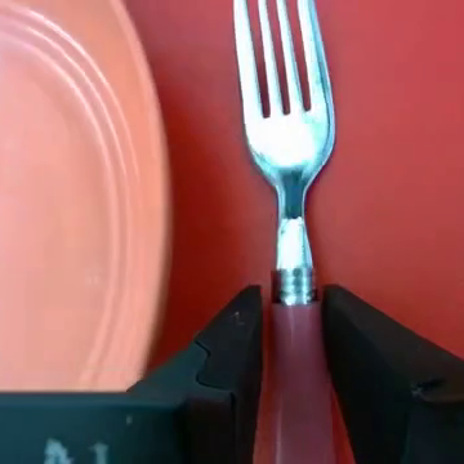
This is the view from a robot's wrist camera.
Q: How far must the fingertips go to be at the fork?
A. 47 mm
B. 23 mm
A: A. 47 mm
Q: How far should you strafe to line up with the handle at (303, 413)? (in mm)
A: 2 mm right.
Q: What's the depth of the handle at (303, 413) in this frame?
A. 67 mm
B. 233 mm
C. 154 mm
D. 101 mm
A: D. 101 mm
